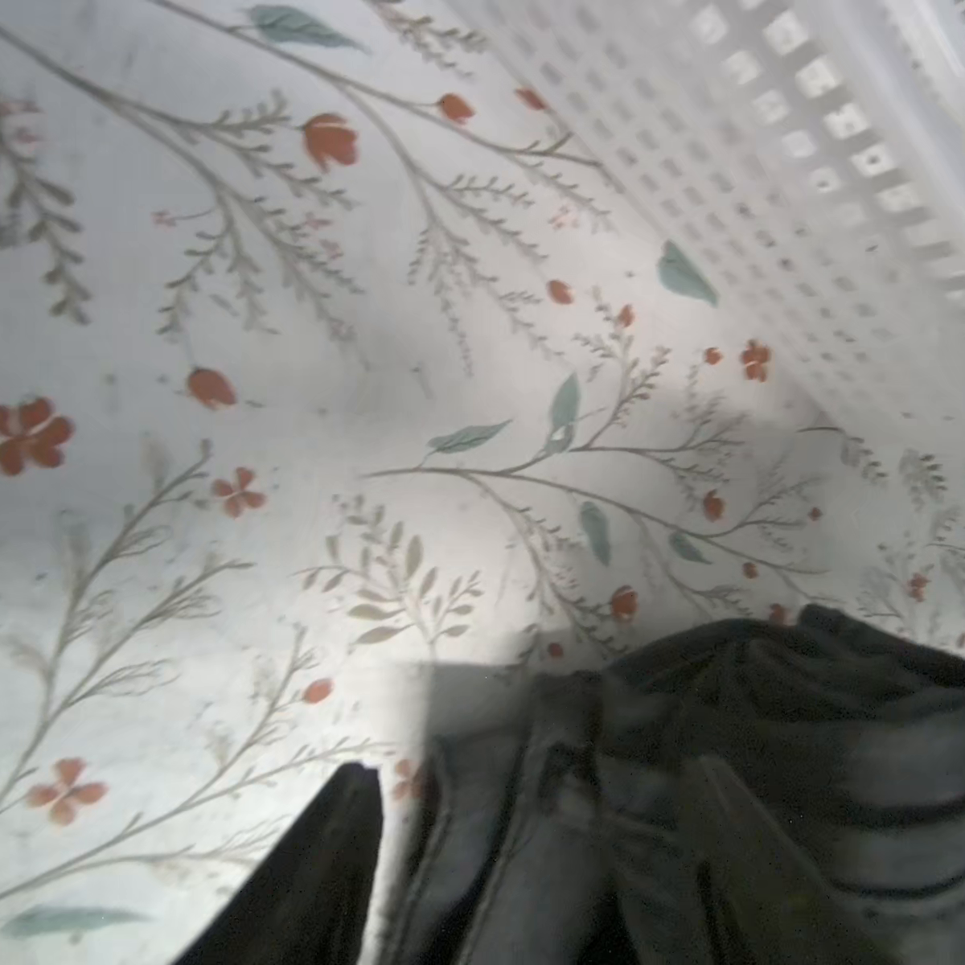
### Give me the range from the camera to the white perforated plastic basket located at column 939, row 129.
About 4.1 inches.

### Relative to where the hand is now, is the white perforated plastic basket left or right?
Right.

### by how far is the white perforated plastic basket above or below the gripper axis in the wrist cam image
3.9 inches up.

